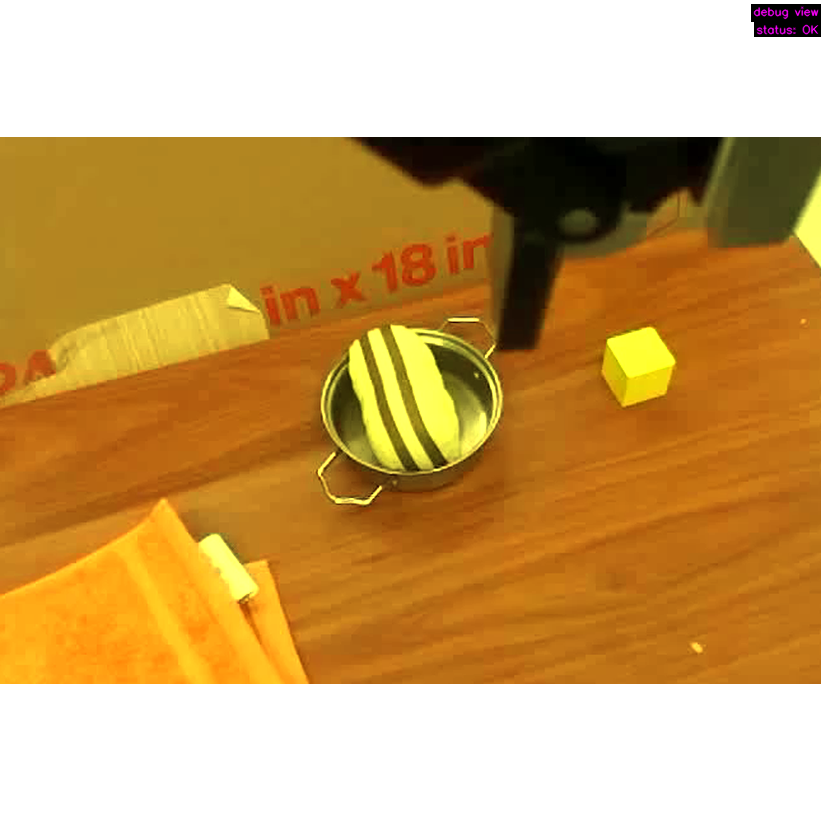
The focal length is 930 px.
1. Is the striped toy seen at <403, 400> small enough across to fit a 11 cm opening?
Yep
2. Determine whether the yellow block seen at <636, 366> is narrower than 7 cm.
Yep
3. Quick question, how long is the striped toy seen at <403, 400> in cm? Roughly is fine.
It's 8 cm long.
